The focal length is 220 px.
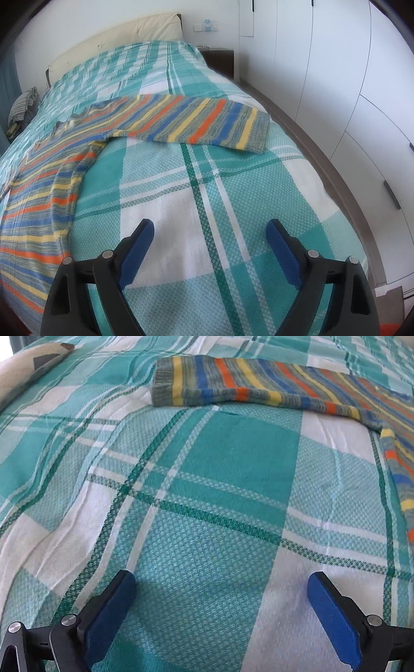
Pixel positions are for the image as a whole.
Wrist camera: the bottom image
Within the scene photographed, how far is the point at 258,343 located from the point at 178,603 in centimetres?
34.8

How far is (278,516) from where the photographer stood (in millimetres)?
116

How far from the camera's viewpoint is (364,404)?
0.190m

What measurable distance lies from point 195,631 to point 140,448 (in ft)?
0.383

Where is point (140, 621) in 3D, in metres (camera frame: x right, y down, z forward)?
(-0.031, 0.053, 0.086)

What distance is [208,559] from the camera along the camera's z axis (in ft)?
0.337

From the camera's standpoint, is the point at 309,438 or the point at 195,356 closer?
the point at 309,438

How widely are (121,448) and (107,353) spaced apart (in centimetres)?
25.1

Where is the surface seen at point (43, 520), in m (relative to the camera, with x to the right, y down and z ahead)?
(-0.107, 0.010, 0.114)

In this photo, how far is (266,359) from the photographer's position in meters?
0.239

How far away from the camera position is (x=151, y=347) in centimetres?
26.0

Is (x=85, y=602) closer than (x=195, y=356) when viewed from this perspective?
Yes

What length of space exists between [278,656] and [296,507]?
0.081 meters

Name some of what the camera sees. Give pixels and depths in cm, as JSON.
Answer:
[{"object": "ribbed cuff", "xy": [164, 382], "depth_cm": 18.7}]

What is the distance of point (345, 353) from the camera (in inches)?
11.35

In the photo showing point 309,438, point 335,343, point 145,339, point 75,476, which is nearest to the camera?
point 75,476

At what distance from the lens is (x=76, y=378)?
0.757ft

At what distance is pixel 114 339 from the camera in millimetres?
296
